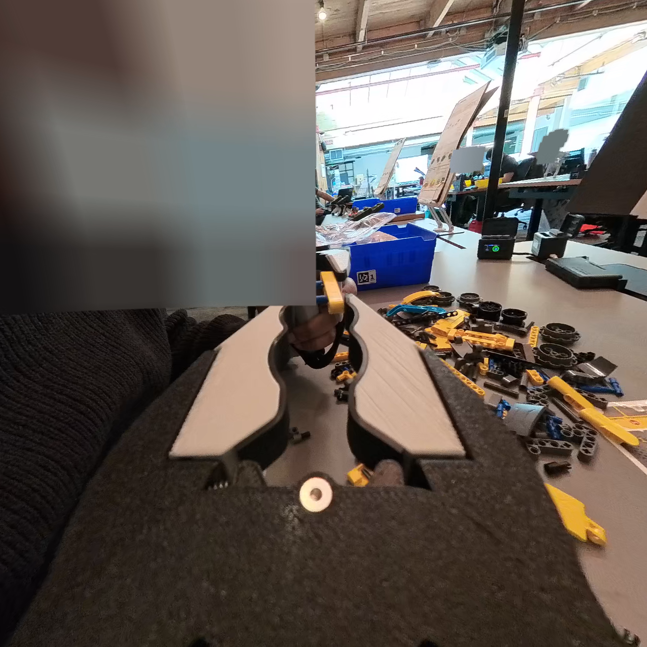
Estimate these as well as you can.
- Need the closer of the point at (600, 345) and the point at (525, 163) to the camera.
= point at (600, 345)
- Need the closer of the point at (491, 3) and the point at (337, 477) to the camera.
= point at (337, 477)
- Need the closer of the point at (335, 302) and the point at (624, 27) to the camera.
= point at (335, 302)
